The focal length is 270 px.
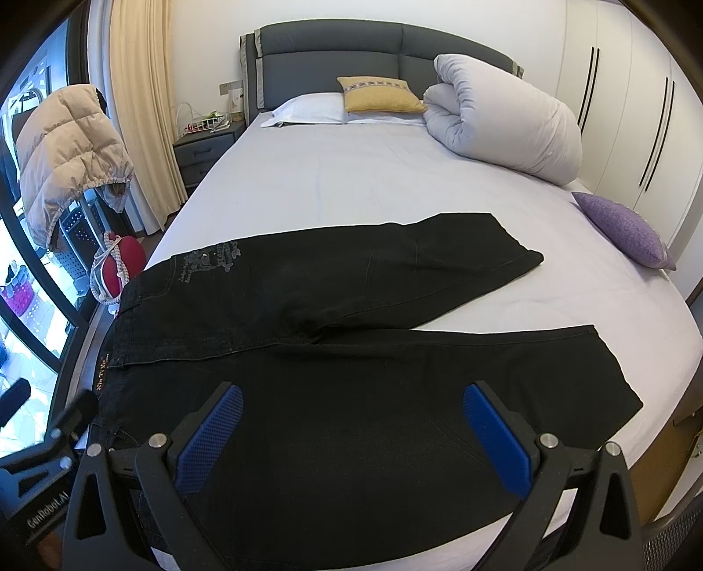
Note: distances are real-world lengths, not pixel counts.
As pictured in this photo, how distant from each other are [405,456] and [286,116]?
143.0cm

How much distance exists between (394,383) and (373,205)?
1.262 feet

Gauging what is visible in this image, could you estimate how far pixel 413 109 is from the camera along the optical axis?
110.3cm

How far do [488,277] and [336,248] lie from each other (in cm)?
24.6

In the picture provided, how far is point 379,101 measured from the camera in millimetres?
1052

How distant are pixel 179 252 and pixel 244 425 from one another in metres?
0.35

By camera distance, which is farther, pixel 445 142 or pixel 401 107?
pixel 401 107

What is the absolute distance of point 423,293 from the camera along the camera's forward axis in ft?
1.19

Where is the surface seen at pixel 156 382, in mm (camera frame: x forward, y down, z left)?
(254, 95, 236)

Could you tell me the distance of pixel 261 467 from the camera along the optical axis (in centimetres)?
21.4

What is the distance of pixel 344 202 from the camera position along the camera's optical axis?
531 millimetres

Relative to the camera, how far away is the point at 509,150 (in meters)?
0.73

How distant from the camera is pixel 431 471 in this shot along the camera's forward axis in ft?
0.70

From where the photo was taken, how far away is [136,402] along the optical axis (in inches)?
9.19

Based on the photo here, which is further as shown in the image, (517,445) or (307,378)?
(307,378)

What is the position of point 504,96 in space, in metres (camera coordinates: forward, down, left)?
(0.610, -0.722, -0.534)

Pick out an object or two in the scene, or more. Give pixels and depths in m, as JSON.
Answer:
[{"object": "black denim pants", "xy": [334, 308], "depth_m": 0.318}]

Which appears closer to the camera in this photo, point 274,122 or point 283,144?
point 283,144
